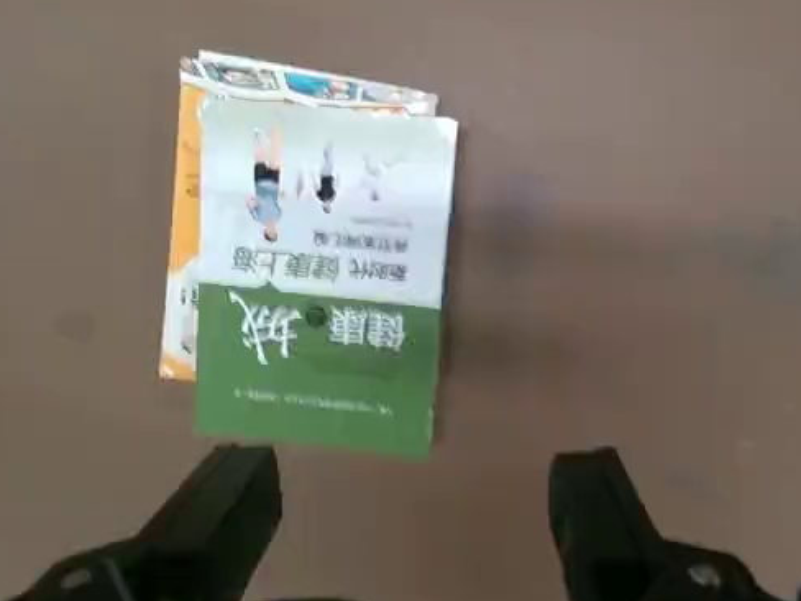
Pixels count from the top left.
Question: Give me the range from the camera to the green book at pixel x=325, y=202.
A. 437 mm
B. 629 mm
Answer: A

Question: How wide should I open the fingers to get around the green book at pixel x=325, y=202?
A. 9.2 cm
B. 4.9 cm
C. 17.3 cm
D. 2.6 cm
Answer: C

